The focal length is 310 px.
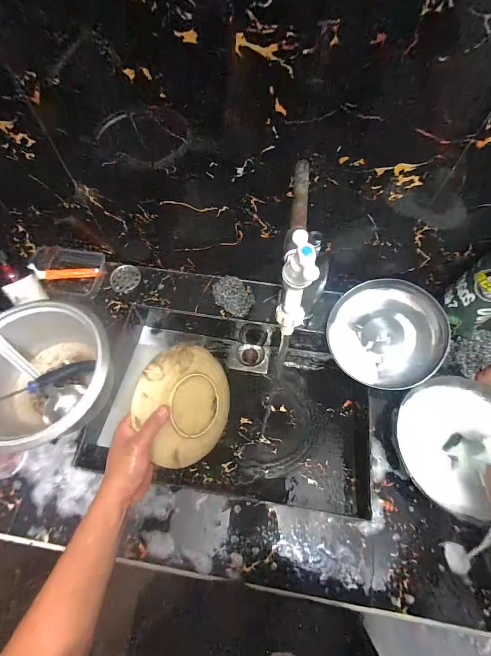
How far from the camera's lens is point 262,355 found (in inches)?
30.64

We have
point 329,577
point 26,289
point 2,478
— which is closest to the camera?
point 329,577

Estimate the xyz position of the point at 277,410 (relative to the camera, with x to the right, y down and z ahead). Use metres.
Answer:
(0.072, 0.185, 0.694)

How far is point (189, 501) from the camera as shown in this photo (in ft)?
1.739

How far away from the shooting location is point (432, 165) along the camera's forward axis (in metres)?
0.556

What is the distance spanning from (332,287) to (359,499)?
43.0cm

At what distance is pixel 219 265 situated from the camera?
0.728 meters

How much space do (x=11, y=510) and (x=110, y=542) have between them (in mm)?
290

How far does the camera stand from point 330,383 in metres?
0.735

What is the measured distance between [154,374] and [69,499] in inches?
11.82

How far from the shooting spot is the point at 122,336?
683mm

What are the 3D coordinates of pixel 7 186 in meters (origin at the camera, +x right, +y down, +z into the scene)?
(-0.480, -0.284, 0.621)

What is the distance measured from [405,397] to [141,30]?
899 millimetres

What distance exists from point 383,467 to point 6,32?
100.0cm

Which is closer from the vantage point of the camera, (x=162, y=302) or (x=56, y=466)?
(x=56, y=466)

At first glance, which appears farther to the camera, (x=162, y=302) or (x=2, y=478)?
(x=162, y=302)

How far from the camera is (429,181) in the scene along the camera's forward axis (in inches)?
22.34

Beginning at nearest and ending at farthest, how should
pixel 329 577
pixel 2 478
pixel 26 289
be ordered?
pixel 329 577, pixel 2 478, pixel 26 289

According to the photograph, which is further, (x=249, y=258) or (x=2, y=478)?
(x=249, y=258)

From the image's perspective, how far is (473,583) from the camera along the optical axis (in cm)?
46.7

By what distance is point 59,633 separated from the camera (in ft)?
1.008

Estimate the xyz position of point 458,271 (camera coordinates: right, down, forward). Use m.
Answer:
(0.394, -0.105, 0.569)

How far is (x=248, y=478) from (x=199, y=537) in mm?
145
